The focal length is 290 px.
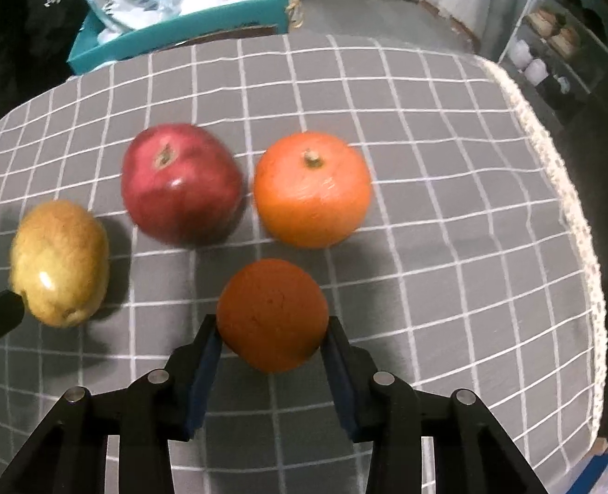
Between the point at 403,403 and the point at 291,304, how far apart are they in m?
0.050

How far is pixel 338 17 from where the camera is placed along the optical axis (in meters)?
0.927

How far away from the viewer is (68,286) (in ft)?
0.327

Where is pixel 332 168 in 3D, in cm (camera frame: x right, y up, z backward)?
(1.3, 3.6, -12.9)

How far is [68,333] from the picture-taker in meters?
0.134

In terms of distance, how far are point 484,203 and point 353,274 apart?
0.115 metres

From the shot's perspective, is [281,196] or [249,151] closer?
[281,196]

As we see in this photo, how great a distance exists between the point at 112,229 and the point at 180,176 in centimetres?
9.0

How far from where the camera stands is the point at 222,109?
0.197 metres

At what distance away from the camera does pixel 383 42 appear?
0.689 feet

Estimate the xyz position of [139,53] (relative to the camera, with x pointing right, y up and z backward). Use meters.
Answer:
(-0.233, 0.294, -0.302)

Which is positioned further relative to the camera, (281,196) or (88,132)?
(88,132)

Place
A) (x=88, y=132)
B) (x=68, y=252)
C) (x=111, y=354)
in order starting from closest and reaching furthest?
(x=68, y=252)
(x=111, y=354)
(x=88, y=132)

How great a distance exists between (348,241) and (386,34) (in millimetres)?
1173

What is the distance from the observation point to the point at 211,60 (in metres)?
0.197

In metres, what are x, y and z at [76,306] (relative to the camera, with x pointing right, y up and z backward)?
(-0.109, -0.029, -0.104)

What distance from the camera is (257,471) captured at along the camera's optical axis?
4.49 inches

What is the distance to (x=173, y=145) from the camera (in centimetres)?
12.3

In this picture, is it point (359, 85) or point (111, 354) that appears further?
point (359, 85)

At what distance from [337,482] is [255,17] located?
52.0 cm

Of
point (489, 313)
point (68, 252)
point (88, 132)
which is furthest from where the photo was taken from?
point (88, 132)

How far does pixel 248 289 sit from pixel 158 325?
3.38 inches

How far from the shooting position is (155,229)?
12.6 centimetres
